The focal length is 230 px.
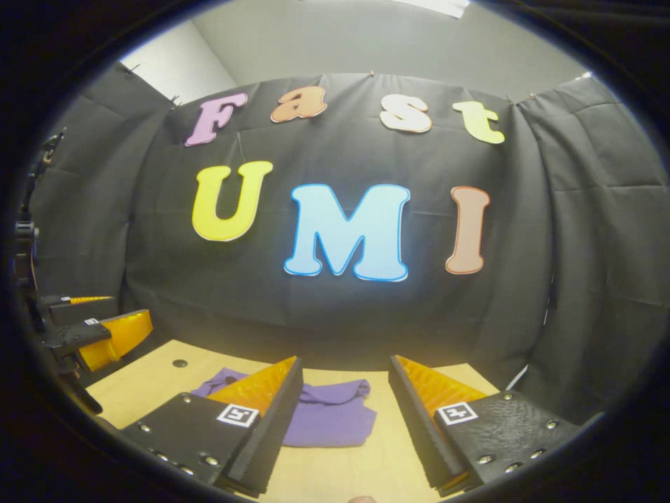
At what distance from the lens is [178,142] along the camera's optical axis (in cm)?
70.3

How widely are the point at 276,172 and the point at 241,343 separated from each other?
64.7 cm

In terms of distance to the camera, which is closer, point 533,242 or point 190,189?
point 533,242

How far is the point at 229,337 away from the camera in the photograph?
646 mm

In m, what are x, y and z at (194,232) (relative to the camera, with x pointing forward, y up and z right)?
(0.673, 0.079, -0.494)

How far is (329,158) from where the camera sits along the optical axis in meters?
0.66

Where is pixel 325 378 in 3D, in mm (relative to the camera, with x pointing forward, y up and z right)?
(569, -426, -34)

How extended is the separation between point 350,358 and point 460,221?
0.58m

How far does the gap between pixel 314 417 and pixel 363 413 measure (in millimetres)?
115

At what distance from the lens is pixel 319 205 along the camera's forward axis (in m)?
0.64

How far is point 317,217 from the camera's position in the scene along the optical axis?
0.63 m

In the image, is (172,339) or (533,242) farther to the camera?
(172,339)

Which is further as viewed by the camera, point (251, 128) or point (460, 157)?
point (251, 128)

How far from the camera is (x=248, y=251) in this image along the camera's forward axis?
2.158ft

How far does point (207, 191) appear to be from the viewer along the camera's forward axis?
678 millimetres

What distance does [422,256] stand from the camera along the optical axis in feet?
1.95

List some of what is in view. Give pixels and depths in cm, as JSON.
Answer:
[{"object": "cloth wall", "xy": [347, 314], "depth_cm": 61.1}]

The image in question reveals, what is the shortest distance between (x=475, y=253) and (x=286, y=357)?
69.0 centimetres
